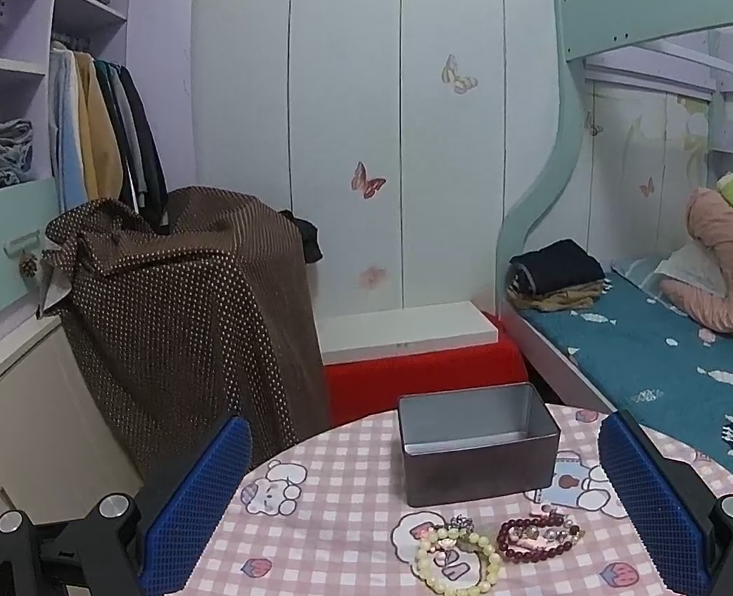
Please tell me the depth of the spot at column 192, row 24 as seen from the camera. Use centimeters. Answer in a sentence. The z-distance from the camera to the spot at column 192, row 24 is 129.4 cm.
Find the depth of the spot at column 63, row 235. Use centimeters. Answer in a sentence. The z-distance from the camera to the spot at column 63, row 235 is 84.5 cm.
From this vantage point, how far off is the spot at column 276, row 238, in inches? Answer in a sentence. The distance from the camera to the spot at column 276, row 238 is 42.9 in.
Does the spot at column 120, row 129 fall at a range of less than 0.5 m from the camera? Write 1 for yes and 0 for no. 0
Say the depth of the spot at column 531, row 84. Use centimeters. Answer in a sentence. From the lens, the spot at column 531, row 84 is about 146.1 cm away.
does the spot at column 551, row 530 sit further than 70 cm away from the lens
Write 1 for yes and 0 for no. 0
